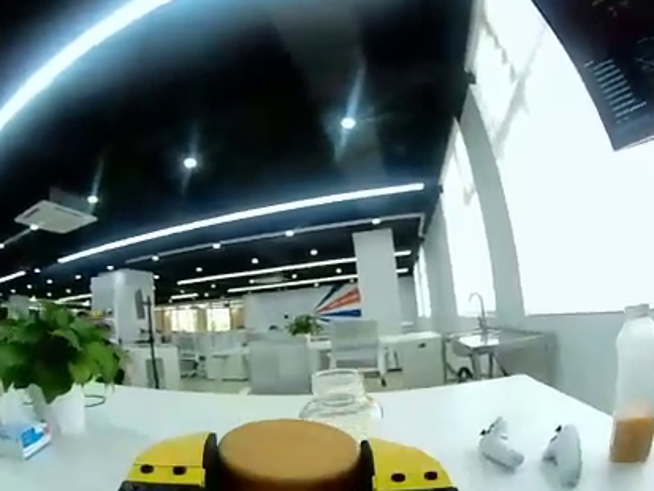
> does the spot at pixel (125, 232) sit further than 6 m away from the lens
No
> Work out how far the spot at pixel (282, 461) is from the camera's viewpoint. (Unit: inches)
3.1 in, roughly.
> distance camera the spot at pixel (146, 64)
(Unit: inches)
Depth: 81.6 in.
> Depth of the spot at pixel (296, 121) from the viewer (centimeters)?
Looks like 316.4 cm.
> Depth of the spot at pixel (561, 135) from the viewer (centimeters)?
127.1 cm from the camera.
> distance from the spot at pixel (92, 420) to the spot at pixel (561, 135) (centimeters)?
My estimate is 212.6 cm.
